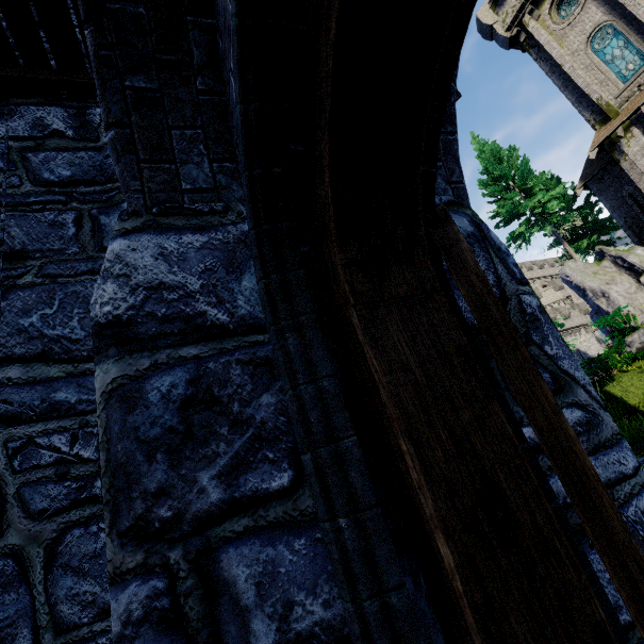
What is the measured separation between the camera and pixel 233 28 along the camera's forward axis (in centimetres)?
93

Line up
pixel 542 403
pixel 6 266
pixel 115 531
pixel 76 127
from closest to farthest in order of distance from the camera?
pixel 542 403 < pixel 115 531 < pixel 6 266 < pixel 76 127

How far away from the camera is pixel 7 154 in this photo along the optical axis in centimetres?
337

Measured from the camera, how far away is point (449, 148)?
2.37 meters

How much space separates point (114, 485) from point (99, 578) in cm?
166

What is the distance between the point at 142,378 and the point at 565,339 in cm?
5679

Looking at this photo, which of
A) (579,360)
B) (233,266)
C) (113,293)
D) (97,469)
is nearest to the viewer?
(113,293)

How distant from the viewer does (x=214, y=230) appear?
65.1 inches

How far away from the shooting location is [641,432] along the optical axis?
7116mm

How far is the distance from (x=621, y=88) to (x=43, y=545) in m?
28.9

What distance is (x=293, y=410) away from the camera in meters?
1.01

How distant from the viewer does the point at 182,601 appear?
1015mm

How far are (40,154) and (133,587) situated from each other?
13.6ft

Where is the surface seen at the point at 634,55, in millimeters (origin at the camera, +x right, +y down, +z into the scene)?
(16929, -14379, 18508)

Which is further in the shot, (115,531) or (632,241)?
(632,241)

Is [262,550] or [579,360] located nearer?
[262,550]

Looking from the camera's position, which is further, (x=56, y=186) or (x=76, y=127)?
(x=76, y=127)

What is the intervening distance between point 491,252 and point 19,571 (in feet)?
11.5

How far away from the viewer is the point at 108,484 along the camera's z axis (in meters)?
1.16

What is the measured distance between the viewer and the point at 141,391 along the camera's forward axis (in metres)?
1.25

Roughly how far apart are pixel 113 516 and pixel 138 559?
0.17m

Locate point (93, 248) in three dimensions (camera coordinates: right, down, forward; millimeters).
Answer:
(-2113, -676, 3165)

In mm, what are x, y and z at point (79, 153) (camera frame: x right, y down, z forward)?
(-2539, -1757, 3598)
